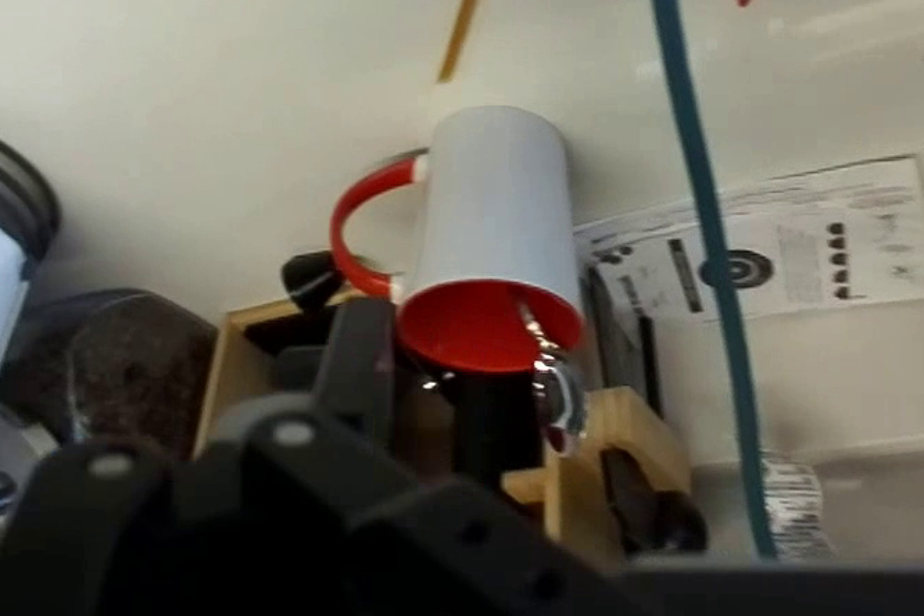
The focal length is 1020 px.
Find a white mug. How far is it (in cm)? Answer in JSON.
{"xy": [495, 232], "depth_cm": 47.5}
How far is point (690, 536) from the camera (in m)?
0.562
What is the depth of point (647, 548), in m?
0.557
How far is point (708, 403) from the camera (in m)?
0.642
